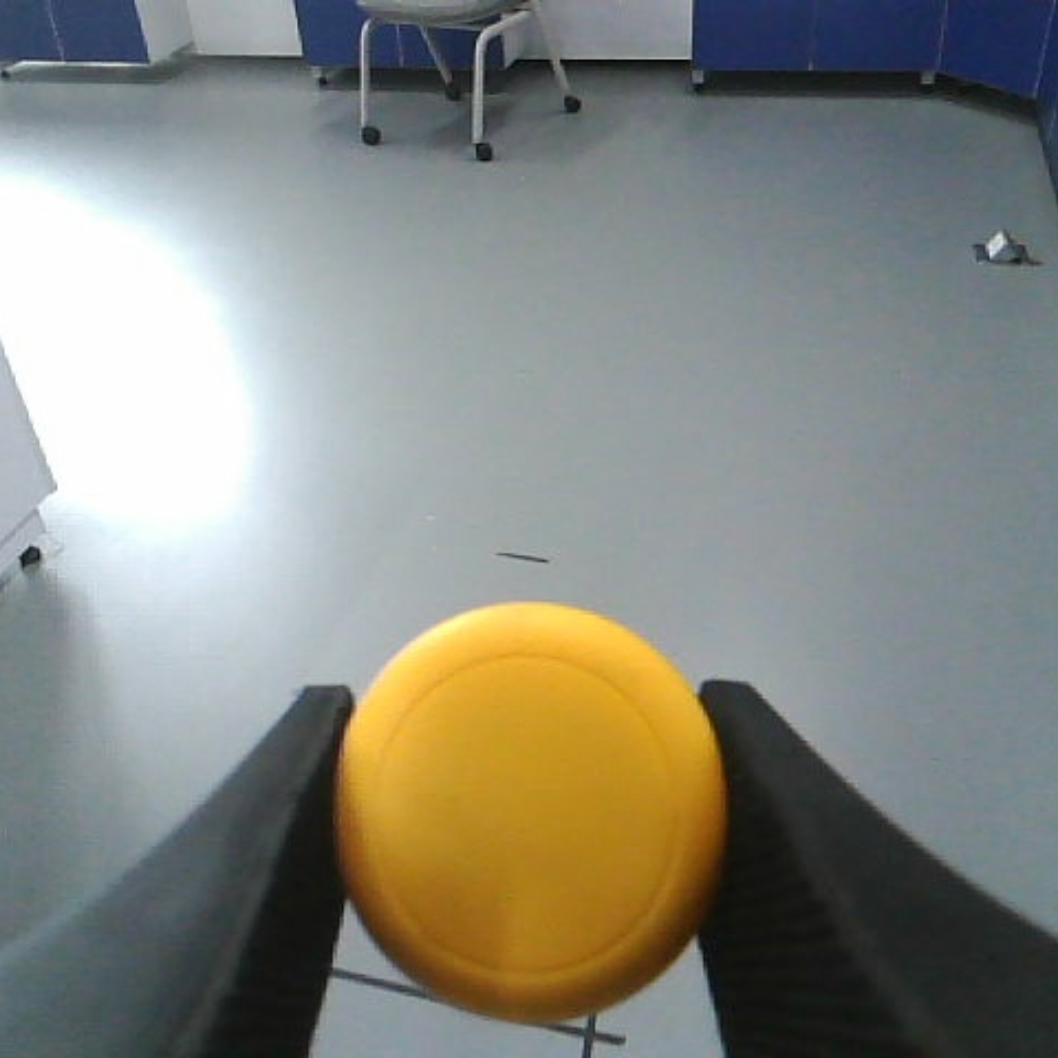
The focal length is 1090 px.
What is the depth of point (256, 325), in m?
2.534
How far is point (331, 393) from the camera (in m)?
2.246
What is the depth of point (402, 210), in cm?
306.1
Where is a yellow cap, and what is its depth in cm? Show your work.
Pixel: (532, 821)
Endpoints: (338, 812), (724, 812)
Size in the image = 724 − 338 = 386 px
Real size ≈ 3.5 cm
Distance = focal length × real size / size in the image = 1090 × 3.5 / 386 = 9.9 cm
